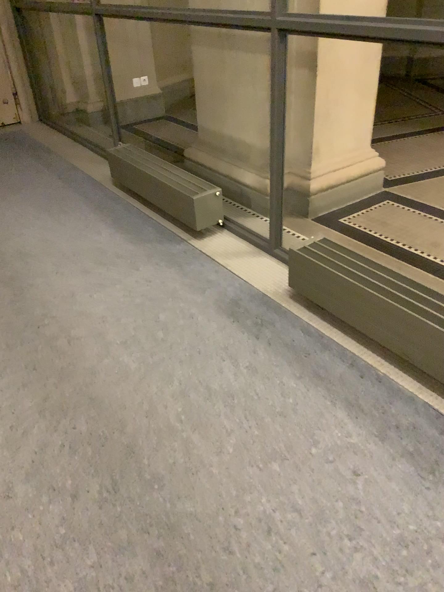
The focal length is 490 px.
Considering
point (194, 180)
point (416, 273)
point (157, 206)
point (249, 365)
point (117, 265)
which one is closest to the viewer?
point (249, 365)

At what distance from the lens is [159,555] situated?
136 cm

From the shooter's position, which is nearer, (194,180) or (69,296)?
(69,296)

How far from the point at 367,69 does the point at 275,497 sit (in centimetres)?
261

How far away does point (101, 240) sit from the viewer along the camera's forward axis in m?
3.03

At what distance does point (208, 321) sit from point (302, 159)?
1422 millimetres

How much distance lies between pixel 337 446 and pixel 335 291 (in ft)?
2.17

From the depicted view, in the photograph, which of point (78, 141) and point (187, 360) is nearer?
point (187, 360)

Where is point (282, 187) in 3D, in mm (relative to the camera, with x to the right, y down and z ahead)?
(390, -653, 3129)

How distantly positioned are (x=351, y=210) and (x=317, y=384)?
167 cm

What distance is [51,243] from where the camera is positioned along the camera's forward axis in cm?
305

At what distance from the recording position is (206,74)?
3359 mm

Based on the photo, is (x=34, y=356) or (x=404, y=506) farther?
(x=34, y=356)

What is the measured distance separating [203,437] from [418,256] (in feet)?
5.21

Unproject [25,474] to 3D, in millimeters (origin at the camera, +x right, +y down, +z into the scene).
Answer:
(-646, 609, 1618)

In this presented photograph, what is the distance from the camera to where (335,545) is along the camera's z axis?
1.36m

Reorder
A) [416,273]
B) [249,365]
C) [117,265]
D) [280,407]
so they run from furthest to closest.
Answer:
1. [117,265]
2. [416,273]
3. [249,365]
4. [280,407]

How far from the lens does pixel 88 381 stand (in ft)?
6.44

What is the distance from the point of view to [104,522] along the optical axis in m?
1.45

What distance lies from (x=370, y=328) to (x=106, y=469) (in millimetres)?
1129

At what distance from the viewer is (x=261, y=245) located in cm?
287

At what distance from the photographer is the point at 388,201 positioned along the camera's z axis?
3320 millimetres

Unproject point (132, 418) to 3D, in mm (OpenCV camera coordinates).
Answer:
(-326, 471, 1791)
